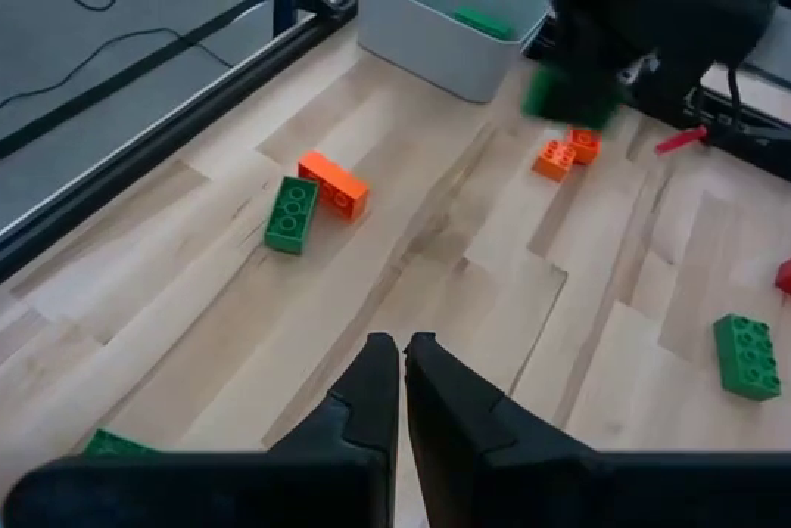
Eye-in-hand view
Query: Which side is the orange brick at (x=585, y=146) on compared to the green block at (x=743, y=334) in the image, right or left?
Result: left
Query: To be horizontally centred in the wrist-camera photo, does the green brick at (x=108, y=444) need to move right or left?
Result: right
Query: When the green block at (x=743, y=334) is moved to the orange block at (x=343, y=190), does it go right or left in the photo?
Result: left
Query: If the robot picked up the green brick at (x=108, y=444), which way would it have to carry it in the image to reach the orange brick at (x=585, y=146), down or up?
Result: up
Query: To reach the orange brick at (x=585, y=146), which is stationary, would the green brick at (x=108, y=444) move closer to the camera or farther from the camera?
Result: farther
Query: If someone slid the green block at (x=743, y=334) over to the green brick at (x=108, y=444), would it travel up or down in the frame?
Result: down
